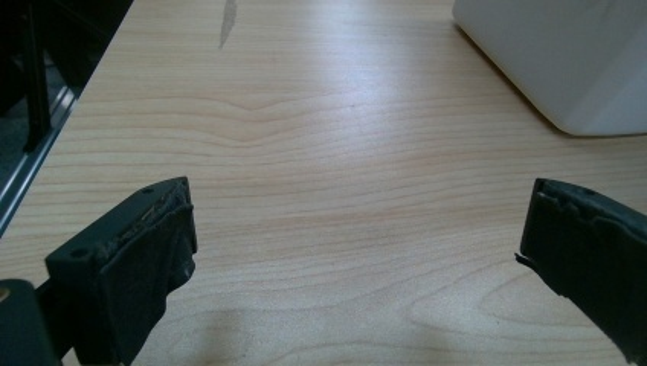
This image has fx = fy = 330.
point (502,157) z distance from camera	17 cm.
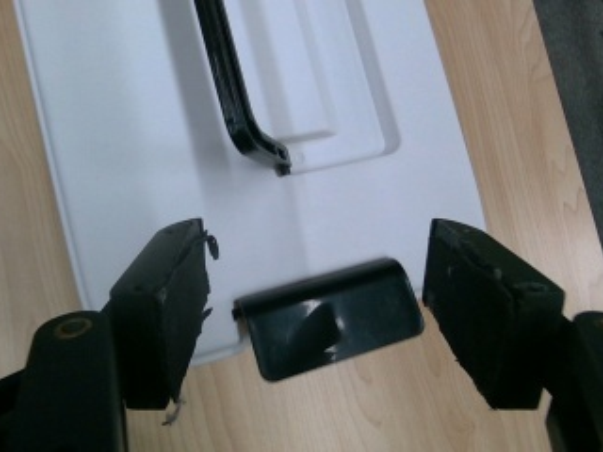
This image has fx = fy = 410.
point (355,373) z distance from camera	31 cm.
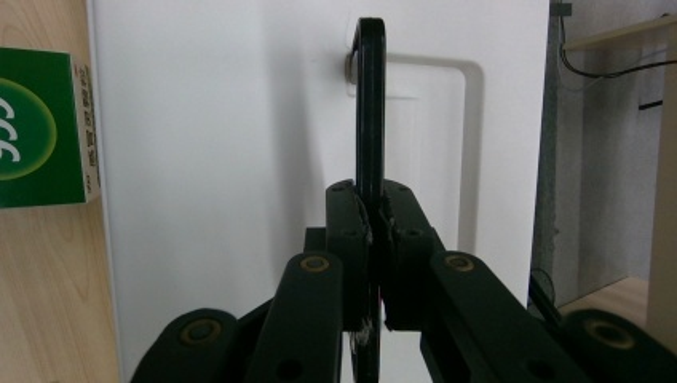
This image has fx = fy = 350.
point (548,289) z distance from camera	146 cm.
